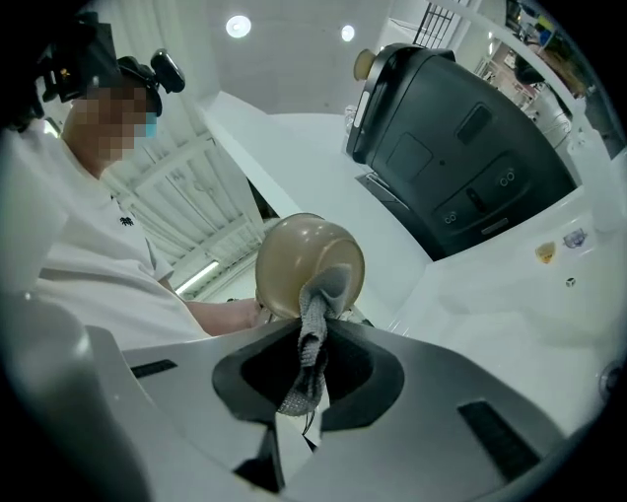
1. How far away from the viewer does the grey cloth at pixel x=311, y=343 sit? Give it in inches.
3.4 inches.
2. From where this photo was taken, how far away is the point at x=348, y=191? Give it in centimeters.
45.3 centimeters.
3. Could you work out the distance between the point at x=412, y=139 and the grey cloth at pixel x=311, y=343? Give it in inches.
22.5 inches.
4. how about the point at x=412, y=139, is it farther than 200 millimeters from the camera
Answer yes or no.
Yes.
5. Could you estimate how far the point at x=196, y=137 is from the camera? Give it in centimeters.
108.3 centimeters.
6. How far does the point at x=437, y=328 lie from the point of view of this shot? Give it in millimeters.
256 millimeters.
